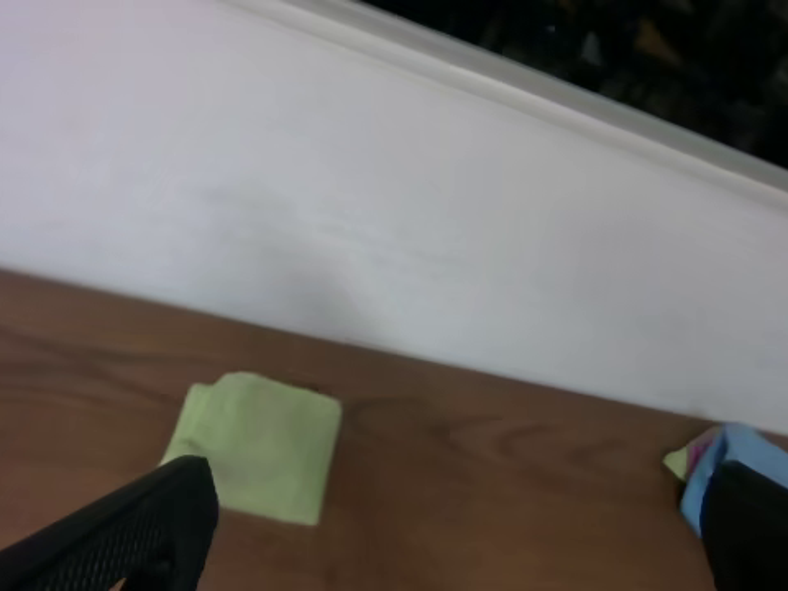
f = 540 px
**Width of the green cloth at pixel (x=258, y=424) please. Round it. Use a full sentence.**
In reality, the green cloth at pixel (x=258, y=424) is 0.16 meters wide.

